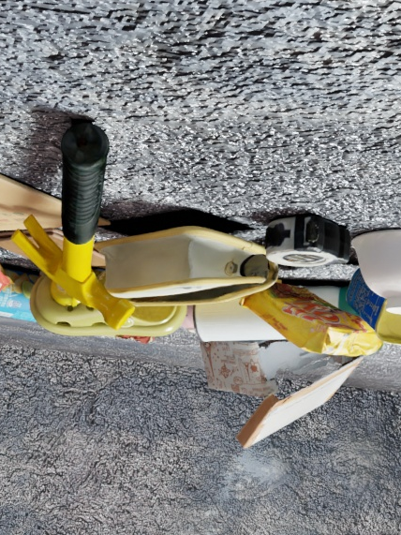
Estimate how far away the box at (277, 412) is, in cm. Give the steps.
Opposite edges: (202, 359), (362, 359)
Real size parallel to the image plane ~ 22.1 cm
Size in pixels = 362 - 202 = 160 px
Focal length ~ 860 px
Distance from the camera = focal length * real size / size in pixels = 860 * 22.1 / 160 = 118.8 cm
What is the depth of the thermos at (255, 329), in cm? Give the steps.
Opposite edges: (196, 326), (339, 303)
Real size parallel to the image plane ~ 18.2 cm
Size in pixels = sqrt((339 - 196)**2 + (326 - 303)**2) = 145 px
Distance from the camera = focal length * real size / size in pixels = 860 * 18.2 / 145 = 107.9 cm
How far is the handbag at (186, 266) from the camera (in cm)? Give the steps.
Opposite edges: (103, 283), (276, 266)
Real size parallel to the image plane ~ 17.3 cm
Size in pixels = sqrt((276 - 103)**2 + (283 - 266)**2) = 174 px
Distance from the camera = focal length * real size / size in pixels = 860 * 17.3 / 174 = 85.5 cm
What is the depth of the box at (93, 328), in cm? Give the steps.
Opposite edges: (36, 281), (148, 342)
Real size parallel to the image plane ~ 17.3 cm
Size in pixels = sqrt((148 - 36)**2 + (342 - 281)**2) = 128 px
Distance from the camera = focal length * real size / size in pixels = 860 * 17.3 / 128 = 116.2 cm
